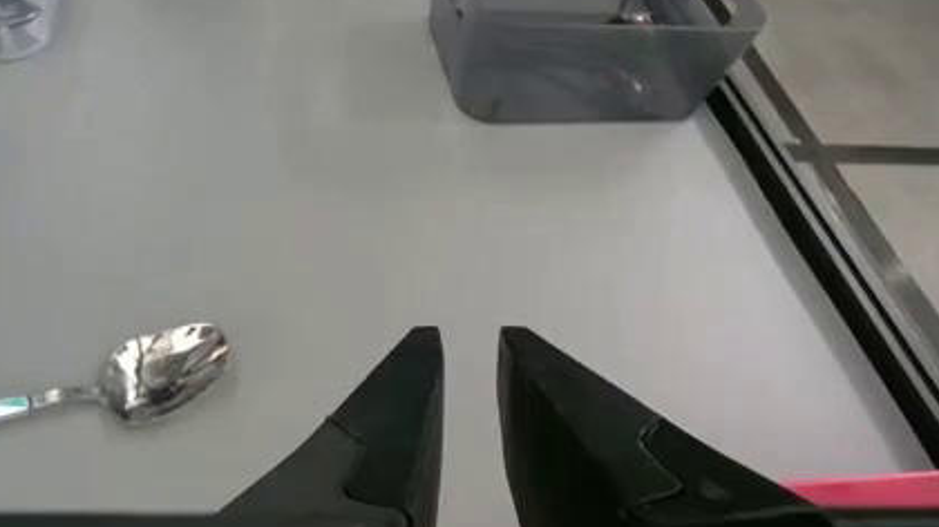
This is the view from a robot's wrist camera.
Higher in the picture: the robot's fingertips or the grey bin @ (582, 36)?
The grey bin @ (582, 36) is higher in the picture.

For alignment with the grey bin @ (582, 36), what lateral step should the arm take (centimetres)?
Best guess: 8.7 cm to the right.

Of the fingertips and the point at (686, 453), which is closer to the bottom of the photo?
The point at (686, 453) is nearer the bottom of the photo than the fingertips.

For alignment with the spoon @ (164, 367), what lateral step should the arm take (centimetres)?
Best guess: 11.8 cm to the left.

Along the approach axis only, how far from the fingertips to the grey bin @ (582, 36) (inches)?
Still 13.5 in.

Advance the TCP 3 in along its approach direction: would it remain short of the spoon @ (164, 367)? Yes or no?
Yes.

